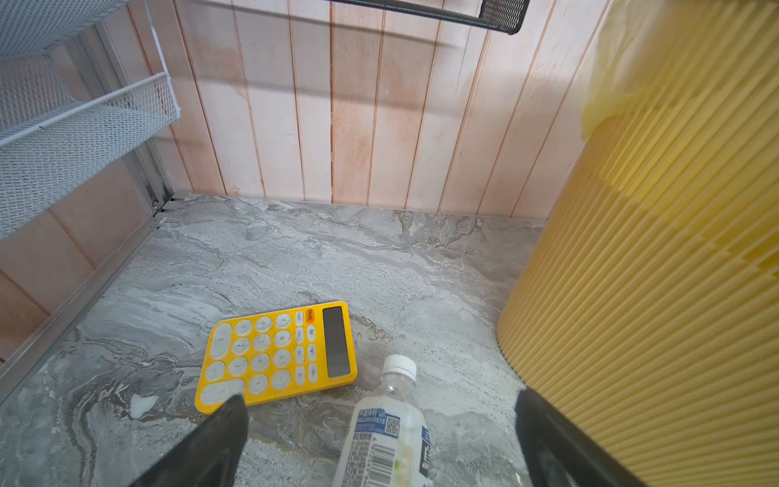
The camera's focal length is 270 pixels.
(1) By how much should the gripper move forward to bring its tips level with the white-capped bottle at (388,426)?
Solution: Approximately 5.3 cm.
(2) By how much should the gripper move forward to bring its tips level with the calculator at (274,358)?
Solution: Approximately 12.3 cm.
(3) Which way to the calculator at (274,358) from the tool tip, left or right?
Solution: Left.
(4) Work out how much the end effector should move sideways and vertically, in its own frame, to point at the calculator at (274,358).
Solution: Left 10.2 cm and down 11.3 cm.
